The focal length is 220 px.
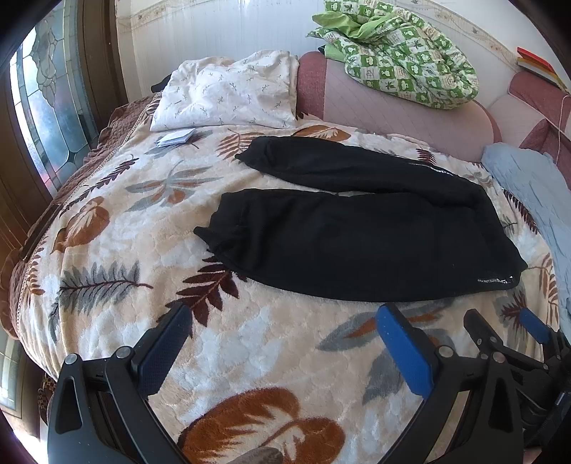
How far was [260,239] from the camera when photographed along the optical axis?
235mm

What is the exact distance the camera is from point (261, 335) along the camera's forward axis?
0.591 feet

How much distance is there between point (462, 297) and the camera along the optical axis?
7.77 inches

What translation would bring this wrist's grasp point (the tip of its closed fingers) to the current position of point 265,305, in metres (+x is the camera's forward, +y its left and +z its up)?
(0.068, 0.018, -0.027)

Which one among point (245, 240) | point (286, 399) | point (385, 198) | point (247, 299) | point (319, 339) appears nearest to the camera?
point (286, 399)

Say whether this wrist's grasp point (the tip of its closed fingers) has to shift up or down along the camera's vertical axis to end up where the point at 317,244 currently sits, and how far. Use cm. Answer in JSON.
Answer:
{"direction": "up", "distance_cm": 3.0}

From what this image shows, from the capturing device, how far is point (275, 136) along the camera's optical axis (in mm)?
410

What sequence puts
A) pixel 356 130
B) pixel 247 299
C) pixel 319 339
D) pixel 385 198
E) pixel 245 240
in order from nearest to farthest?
pixel 319 339 < pixel 247 299 < pixel 245 240 < pixel 385 198 < pixel 356 130

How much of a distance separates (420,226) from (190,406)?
0.34 m

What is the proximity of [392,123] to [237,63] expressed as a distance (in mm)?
503

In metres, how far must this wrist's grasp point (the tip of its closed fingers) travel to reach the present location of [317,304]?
0.08

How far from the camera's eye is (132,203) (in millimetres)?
286

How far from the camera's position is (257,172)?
33.8 centimetres

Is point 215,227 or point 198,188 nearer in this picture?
point 215,227

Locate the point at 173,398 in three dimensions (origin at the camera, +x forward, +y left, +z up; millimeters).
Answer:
(135, 96, -137)

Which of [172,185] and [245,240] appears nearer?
[245,240]

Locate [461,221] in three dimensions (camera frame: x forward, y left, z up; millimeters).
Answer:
(276, -293, 31)

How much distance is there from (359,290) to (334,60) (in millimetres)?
644

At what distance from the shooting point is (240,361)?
163mm

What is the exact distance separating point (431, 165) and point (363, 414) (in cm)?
50.2

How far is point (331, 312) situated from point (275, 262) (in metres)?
0.07

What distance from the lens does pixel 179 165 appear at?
0.35 meters

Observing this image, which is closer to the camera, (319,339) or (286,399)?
(286,399)

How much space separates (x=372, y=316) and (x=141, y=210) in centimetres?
32.8

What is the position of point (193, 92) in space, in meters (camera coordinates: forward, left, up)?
(0.449, 0.240, 0.390)

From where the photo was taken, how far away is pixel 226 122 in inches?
17.90

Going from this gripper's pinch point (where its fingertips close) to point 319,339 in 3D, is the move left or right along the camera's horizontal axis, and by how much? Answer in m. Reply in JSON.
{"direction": "right", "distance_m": 0.032}
